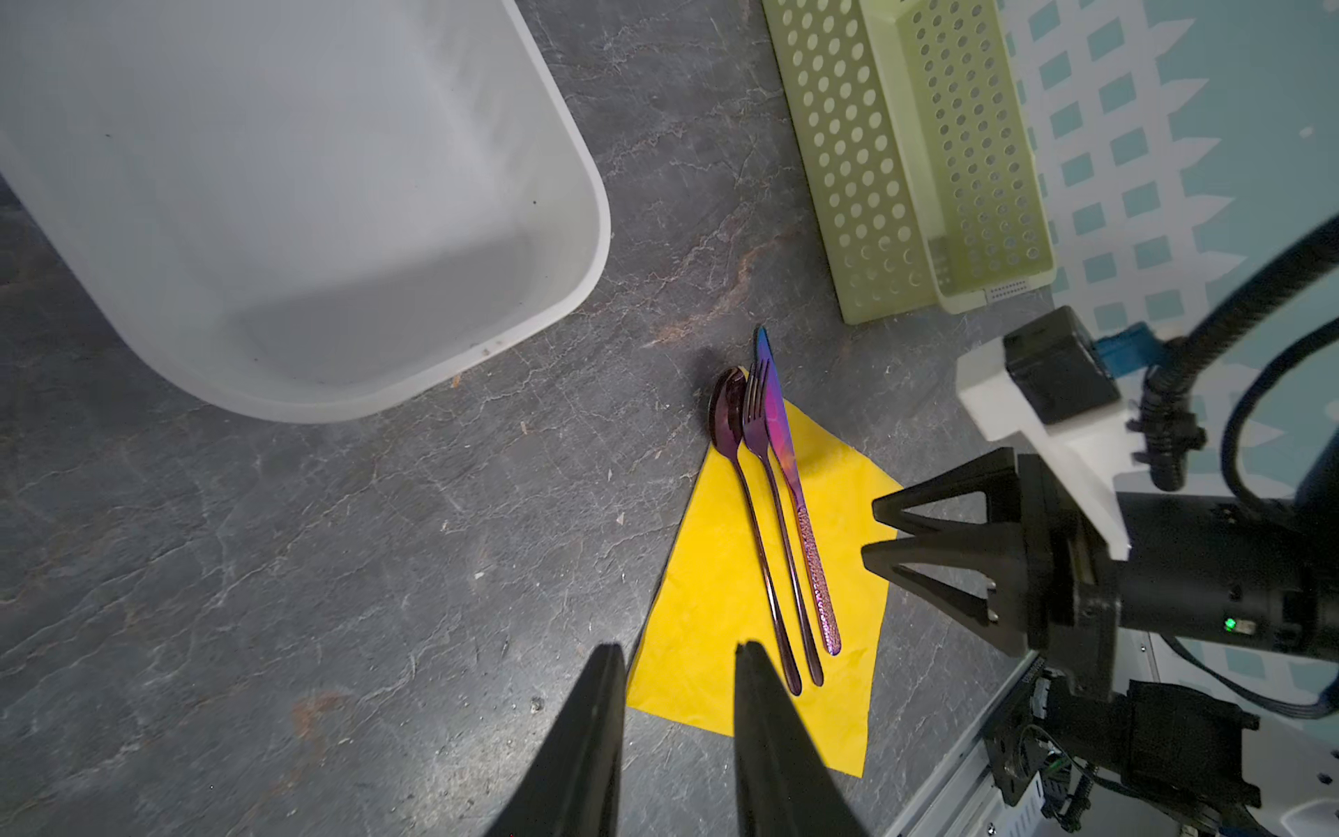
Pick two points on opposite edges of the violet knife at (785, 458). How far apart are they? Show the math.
Physical size ≈ 22.3 cm
Endpoints: (756, 330), (832, 655)
Apparent size = √((832 − 756)² + (655 − 330)²) = 334 px
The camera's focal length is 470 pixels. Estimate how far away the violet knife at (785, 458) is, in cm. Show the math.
Distance = focal length × physical size ÷ apparent size = 470 × 22.3 ÷ 334 = 31.4 cm
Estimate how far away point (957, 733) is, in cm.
40.4
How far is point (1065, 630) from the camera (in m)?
0.193
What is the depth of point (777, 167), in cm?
36.5
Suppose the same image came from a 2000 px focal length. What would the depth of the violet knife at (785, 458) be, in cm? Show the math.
Distance = focal length × physical size ÷ apparent size = 2000 × 22.3 ÷ 334 = 133.5 cm
